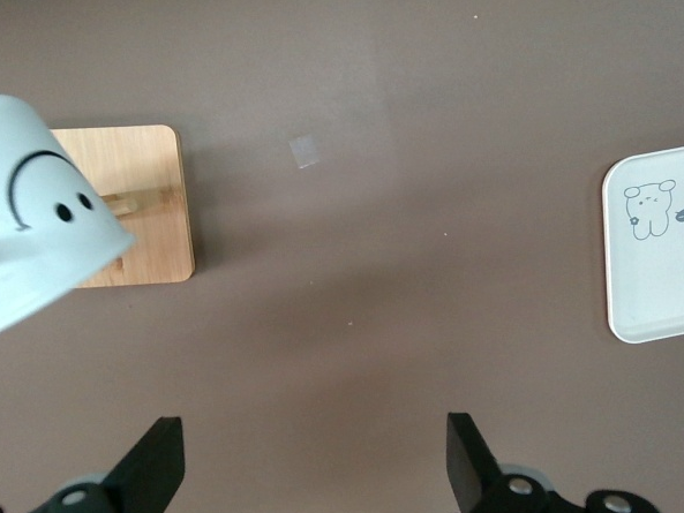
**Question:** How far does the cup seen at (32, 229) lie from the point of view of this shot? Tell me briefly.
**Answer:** I'd say 21 cm.

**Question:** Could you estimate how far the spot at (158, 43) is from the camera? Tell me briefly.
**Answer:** 43 cm.

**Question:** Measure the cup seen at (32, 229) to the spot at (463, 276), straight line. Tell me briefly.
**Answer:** My estimate is 40 cm.

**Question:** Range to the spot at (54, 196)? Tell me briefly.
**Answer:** I'd estimate 22 cm.

